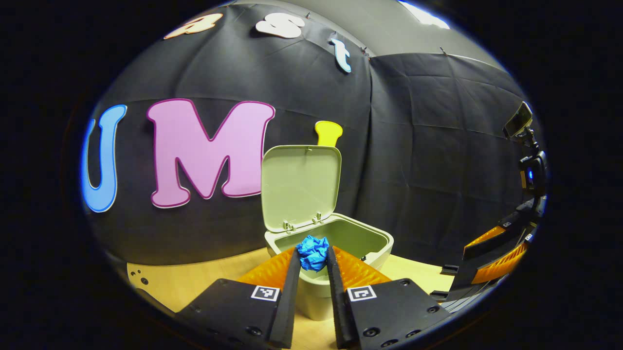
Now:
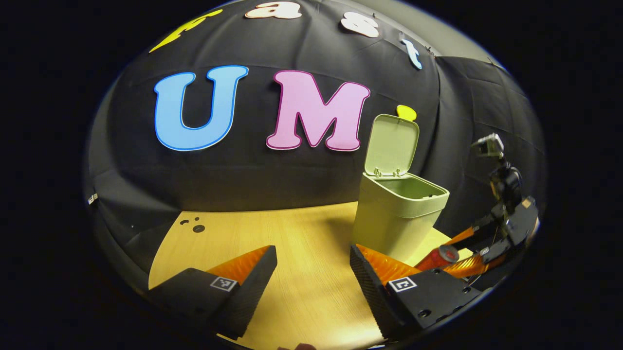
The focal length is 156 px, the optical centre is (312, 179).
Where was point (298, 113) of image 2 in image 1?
[177, 160]
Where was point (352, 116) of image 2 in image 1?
[250, 149]
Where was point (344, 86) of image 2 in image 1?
[236, 109]
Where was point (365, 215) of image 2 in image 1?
hidden
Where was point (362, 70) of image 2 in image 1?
[266, 82]
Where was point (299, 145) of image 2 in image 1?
[189, 199]
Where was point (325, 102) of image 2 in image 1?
[210, 137]
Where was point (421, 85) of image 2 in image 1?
[348, 91]
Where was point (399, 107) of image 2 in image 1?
[318, 124]
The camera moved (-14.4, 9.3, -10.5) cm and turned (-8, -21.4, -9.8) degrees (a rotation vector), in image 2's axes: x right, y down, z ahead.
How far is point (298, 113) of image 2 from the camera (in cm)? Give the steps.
In image 1: (177, 160)
Lens distortion: too large to triangulate
Estimated depth ~ 46.2 cm
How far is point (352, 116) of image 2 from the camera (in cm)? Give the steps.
In image 1: (250, 149)
Lens distortion: too large to triangulate
Estimated depth ~ 52.5 cm
